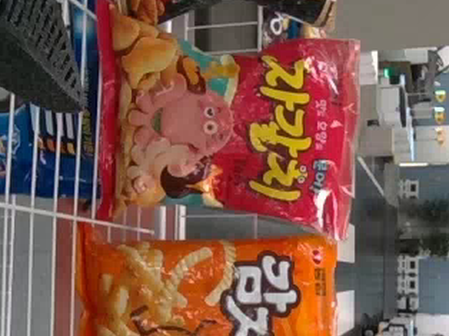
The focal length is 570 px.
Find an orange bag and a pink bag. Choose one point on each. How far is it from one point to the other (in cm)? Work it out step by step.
Orange bag: pixel (210, 329), depth ≈ 43.8 cm
Pink bag: pixel (232, 135), depth ≈ 44.5 cm
Difference in the image plane ≈ 15.4 cm
Depth difference = 44.5 - 43.8 = 0.7 cm
Distance = √(difference in the image plane² + depth difference²) = √(15.4² + 0.7²) = 15.4 cm
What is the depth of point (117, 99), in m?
0.438
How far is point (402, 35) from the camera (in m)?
2.127
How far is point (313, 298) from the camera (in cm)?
48.0
